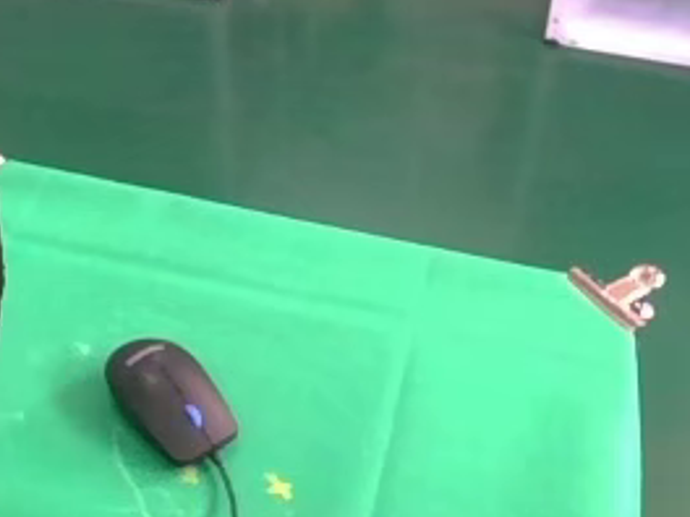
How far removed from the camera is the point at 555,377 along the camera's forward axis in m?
0.807

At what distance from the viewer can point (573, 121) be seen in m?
2.072

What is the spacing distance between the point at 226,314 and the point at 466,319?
175mm

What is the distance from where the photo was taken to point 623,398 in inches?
31.33

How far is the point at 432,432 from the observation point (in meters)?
0.757

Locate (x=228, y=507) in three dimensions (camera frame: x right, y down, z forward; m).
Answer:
(-0.070, 0.147, 0.693)

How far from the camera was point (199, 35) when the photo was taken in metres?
2.222

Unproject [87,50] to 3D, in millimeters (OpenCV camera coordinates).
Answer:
(-500, -404, 2160)

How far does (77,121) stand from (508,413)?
1.370 meters

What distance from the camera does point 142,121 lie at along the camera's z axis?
198.3cm

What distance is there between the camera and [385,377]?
791 mm

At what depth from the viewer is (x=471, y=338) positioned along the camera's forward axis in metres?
0.829

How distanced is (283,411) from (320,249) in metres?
0.170

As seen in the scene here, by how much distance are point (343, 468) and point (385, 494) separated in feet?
0.104

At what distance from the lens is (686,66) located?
2.245 meters

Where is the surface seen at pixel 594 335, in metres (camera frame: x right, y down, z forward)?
(0.180, 0.054, 0.841)
